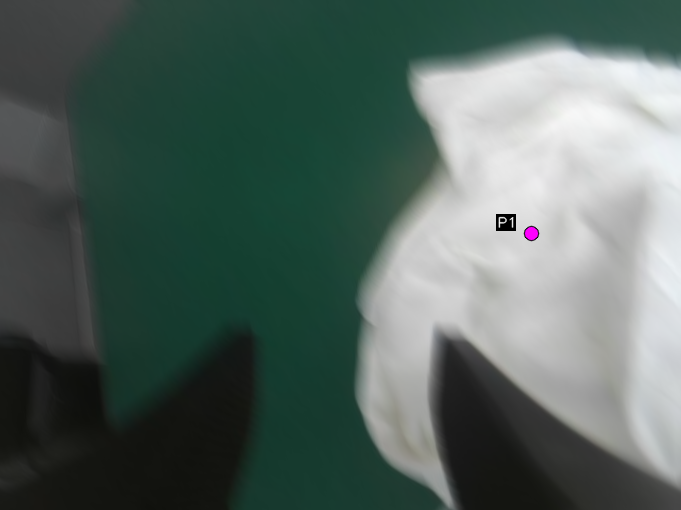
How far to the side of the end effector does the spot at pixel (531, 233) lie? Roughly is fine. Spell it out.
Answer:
eight centimetres to the right
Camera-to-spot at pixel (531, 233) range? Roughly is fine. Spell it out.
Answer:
twenty-one centimetres
